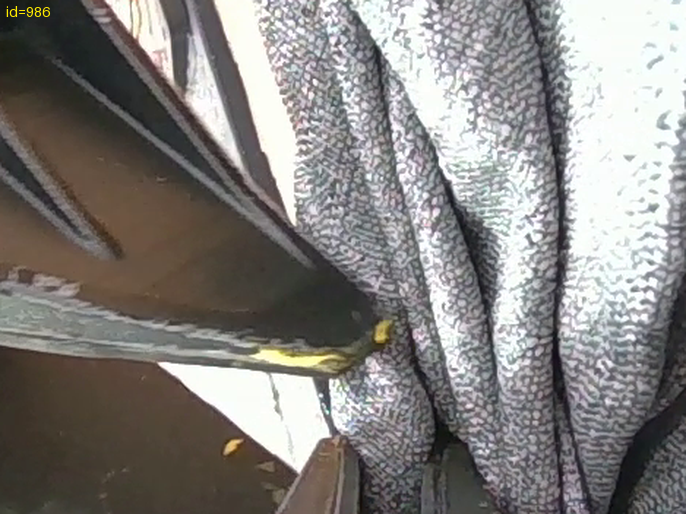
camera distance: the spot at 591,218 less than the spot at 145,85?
yep

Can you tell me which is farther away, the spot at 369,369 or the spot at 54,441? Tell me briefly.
the spot at 54,441

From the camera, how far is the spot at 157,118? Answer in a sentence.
It's about 14.1cm away.

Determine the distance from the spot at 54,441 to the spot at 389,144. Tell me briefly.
About 7.9cm, straight-line.

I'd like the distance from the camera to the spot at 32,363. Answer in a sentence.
That's 17.2cm.

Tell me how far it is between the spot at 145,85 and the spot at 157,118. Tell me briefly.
Somewhere around 0.5cm.

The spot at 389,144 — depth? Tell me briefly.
Approximately 12.7cm.

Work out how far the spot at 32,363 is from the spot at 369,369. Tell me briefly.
~7.2cm

